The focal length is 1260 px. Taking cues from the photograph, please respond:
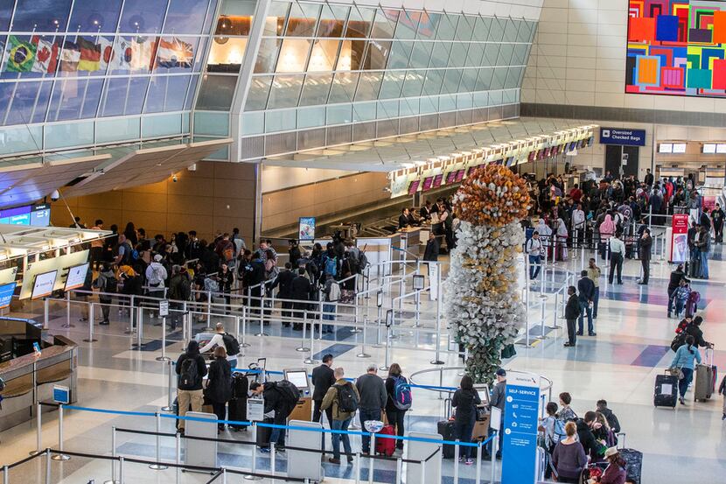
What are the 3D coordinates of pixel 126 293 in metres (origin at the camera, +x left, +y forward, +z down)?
(4.83, 25.61, 1.05)

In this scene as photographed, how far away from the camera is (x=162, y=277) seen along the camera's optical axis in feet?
84.2

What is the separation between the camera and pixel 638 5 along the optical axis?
5203 cm

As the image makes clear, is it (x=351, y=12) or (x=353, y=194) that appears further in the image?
(x=353, y=194)

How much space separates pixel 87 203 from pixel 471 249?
18694mm

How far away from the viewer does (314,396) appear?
689 inches

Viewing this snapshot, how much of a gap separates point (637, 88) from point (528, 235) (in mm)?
22551

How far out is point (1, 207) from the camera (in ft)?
84.7

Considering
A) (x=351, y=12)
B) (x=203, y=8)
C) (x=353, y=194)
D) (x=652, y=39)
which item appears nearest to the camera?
(x=203, y=8)

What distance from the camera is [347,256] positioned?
2872cm

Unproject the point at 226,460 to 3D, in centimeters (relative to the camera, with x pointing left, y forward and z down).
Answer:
(183, 1686, 294)

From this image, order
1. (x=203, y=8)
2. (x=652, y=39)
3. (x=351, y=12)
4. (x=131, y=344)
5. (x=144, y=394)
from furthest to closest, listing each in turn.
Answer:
(x=652, y=39) → (x=351, y=12) → (x=203, y=8) → (x=131, y=344) → (x=144, y=394)

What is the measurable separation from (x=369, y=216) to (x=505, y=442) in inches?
1060

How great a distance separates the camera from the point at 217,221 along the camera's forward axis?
3397cm

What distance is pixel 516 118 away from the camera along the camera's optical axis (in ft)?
174

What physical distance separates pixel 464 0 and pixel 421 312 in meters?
17.7

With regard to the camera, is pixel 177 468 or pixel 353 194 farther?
pixel 353 194

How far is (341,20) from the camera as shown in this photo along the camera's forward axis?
33938 millimetres

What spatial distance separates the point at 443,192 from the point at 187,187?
16.2 metres

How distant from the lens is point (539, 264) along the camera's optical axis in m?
30.8

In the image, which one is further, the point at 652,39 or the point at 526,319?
the point at 652,39

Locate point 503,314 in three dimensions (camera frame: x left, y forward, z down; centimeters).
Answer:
(-213, 1903, 110)

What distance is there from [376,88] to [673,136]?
23.9 meters
